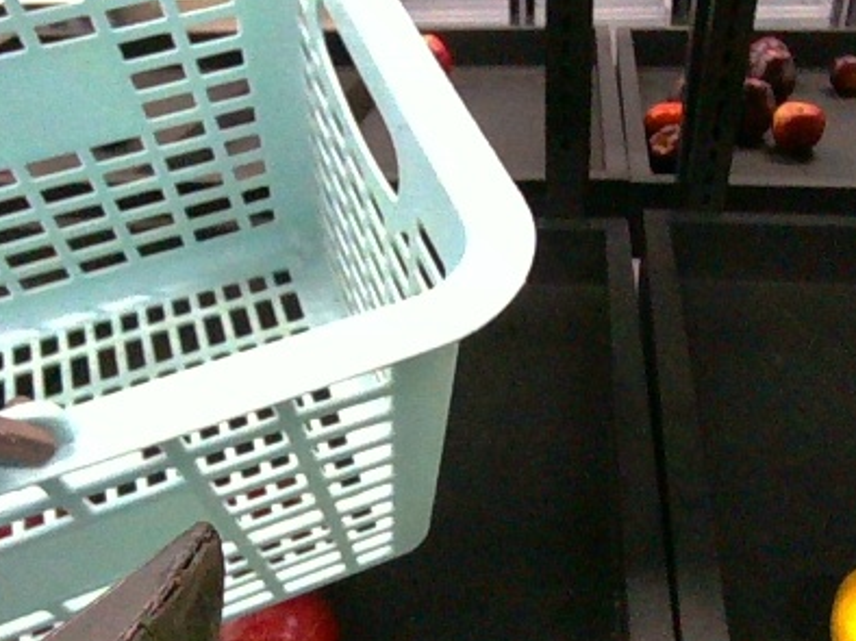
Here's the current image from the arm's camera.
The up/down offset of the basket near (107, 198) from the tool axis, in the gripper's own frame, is 7.1 centimeters down.
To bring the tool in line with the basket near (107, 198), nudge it left.
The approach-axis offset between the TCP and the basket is 33.3 centimeters.
